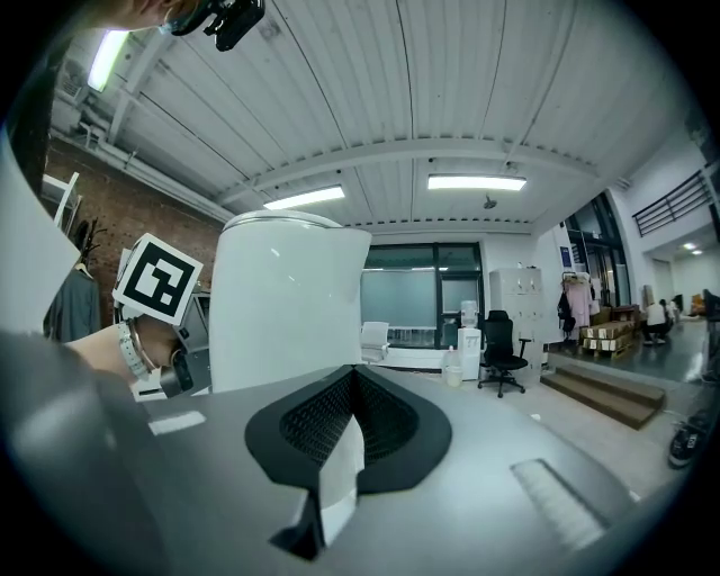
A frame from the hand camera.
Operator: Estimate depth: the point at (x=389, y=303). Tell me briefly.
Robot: Maybe 3.51 meters.
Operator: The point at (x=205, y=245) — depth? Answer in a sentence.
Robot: I'd estimate 2.19 meters.
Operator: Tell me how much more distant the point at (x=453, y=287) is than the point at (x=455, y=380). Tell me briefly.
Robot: By about 1.11 meters.
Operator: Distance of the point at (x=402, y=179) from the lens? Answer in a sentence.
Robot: Its depth is about 2.08 meters.
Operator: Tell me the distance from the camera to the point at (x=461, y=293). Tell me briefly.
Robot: Estimated at 3.22 meters.
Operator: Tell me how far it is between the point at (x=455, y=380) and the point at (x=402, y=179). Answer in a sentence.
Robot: I get 3.02 meters.
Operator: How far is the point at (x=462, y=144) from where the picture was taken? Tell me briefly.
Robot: Approximately 1.27 meters.
